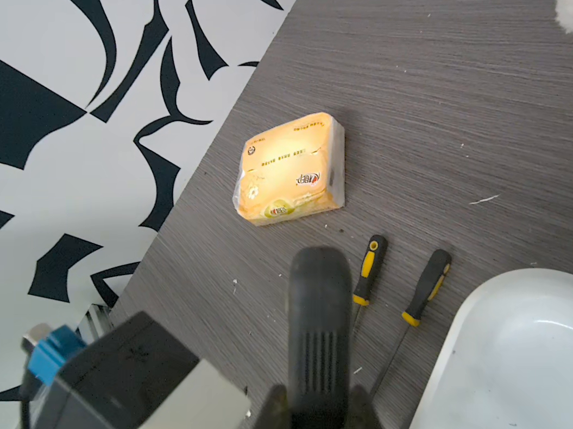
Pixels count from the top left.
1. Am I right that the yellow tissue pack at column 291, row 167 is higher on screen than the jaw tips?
Yes
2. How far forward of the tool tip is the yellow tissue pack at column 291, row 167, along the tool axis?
Roughly 30.9 cm
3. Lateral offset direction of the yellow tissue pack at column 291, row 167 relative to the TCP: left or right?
Left
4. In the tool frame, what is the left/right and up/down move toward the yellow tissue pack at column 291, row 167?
Left by 4.0 cm, then down by 6.8 cm
